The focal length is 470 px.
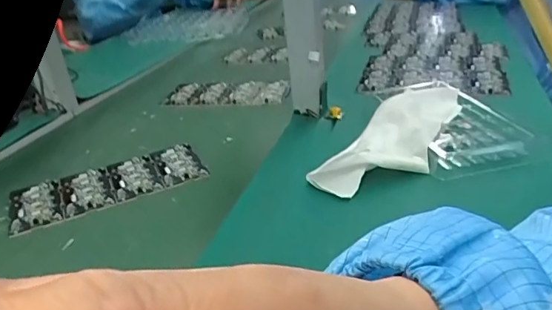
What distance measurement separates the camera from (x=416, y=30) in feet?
3.48

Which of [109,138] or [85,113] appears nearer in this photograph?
[109,138]

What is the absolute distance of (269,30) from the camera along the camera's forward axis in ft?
4.38

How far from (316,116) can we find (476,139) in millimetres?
210

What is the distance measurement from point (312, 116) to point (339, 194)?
0.669 feet

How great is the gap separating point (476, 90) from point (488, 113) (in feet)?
0.50

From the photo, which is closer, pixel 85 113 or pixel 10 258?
pixel 10 258

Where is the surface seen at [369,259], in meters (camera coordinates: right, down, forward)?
(0.030, 0.034, 0.149)

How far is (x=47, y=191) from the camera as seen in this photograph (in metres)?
0.57

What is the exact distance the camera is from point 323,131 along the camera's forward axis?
2.085 feet

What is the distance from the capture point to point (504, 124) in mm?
551

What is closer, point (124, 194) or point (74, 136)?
point (124, 194)

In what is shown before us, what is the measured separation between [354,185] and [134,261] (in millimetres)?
231

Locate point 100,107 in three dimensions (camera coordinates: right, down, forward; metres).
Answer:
(-0.321, -0.088, 0.857)

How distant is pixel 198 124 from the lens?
2.365 ft

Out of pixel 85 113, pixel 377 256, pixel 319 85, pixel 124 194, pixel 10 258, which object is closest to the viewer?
pixel 377 256

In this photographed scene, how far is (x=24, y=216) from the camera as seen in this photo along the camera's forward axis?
0.53 m

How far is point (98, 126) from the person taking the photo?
79.3cm

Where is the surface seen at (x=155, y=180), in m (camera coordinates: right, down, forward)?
(-0.147, 0.031, 0.572)

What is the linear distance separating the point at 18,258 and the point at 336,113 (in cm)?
43.1

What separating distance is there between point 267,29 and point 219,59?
34.7cm

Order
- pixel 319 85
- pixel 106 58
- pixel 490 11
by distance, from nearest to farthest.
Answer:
pixel 319 85 < pixel 106 58 < pixel 490 11

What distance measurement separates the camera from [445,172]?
0.50 metres
